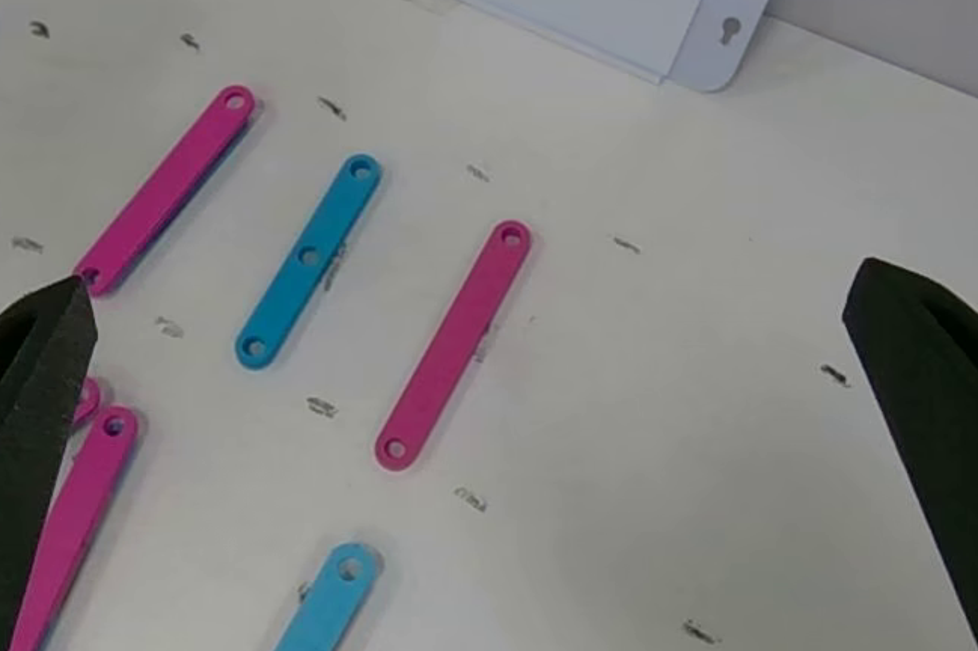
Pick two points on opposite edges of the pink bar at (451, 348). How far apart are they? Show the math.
Physical size ≈ 13.0 cm
Edge pixels: (386, 468), (520, 224)
Apparent size = √((520 - 386)² + (468 - 224)²) = 278 px
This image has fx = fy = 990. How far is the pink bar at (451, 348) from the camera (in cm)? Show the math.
Depth = focal length · physical size / apparent size = 990 · 13.0 / 278 = 46.3 cm
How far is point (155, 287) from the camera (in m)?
0.464
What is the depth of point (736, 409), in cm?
41.9
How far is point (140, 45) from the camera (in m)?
0.518
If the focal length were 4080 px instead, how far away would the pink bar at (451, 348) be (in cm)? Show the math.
Depth = focal length · physical size / apparent size = 4080 · 13.0 / 278 = 190.8 cm
